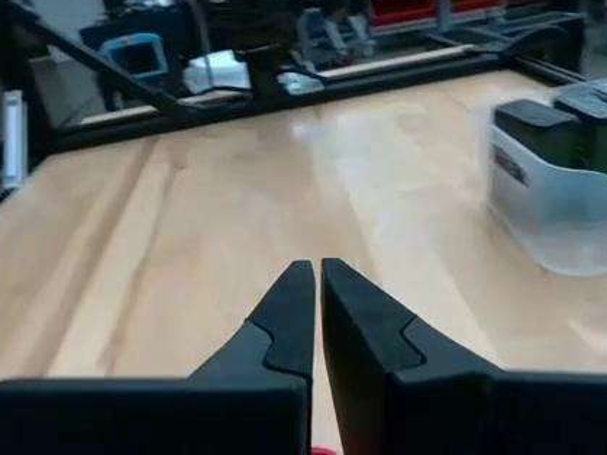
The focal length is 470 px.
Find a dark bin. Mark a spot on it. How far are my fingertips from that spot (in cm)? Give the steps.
Where the fingertips would meet: at (314, 277), depth ≈ 10.9 cm
Dark bin: at (532, 122), depth ≈ 32.1 cm
Ahead = object depth - fingertip depth = 32.1 - 10.9 = 21.2 cm
Right of the fingertips ≈ 17.0 cm
Down from the fingertips ≈ -7.0 cm
Straight-line distance = √(ahead² + right² + down²) = √(21.2² + 17.0² + (-7.0)²) = 28.1 cm
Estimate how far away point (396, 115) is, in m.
0.620
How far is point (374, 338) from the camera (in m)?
0.067
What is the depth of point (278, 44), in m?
0.670
